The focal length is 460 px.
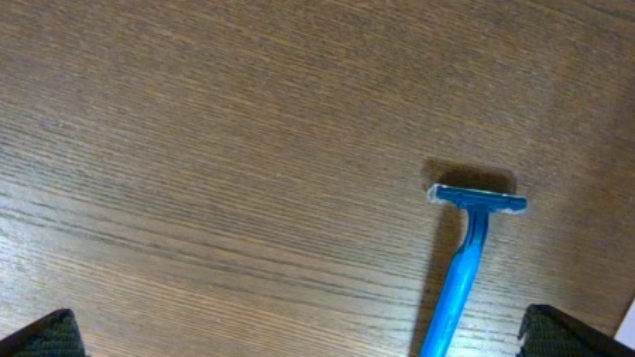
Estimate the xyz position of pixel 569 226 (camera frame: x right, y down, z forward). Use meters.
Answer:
(0.121, 0.023, 0.221)

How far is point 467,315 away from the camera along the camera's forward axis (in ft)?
0.781

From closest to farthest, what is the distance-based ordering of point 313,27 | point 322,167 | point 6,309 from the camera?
1. point 313,27
2. point 322,167
3. point 6,309

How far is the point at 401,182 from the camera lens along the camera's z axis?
21.4 cm

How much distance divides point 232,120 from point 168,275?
0.289ft

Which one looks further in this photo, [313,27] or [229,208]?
[229,208]

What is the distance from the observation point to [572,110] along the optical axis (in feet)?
0.664

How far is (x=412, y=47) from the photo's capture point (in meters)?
0.193

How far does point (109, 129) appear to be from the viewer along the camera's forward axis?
8.07 inches

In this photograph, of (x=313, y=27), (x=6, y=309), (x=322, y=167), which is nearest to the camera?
(x=313, y=27)

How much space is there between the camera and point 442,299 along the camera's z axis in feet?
0.735

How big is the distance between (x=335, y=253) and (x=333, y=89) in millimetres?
80

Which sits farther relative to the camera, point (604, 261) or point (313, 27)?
point (604, 261)

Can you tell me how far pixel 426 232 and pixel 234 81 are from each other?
0.375 feet

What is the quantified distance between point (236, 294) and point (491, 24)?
0.569ft

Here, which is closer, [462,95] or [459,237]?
[462,95]

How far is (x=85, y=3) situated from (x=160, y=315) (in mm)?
154

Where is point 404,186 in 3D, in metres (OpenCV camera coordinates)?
(0.040, 0.004, 0.214)

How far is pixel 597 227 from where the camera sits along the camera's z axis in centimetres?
22.1

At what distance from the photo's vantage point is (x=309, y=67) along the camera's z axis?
0.196 m

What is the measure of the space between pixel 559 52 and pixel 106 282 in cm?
23.9

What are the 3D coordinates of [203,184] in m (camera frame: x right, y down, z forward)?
(-0.053, 0.003, 0.214)

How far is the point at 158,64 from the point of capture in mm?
195
